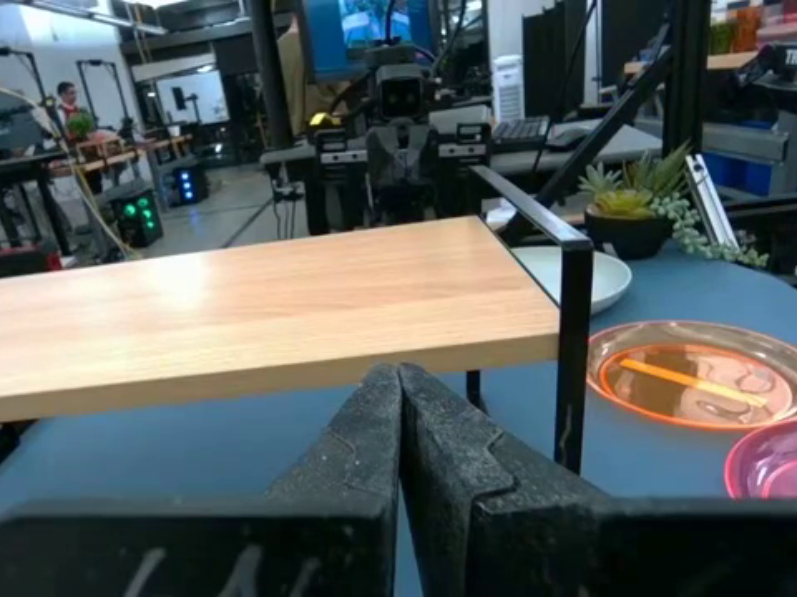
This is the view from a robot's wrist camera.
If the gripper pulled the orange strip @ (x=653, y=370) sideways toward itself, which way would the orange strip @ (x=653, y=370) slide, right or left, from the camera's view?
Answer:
Left.
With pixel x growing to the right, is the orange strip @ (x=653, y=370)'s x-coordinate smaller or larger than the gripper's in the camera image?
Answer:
Larger.
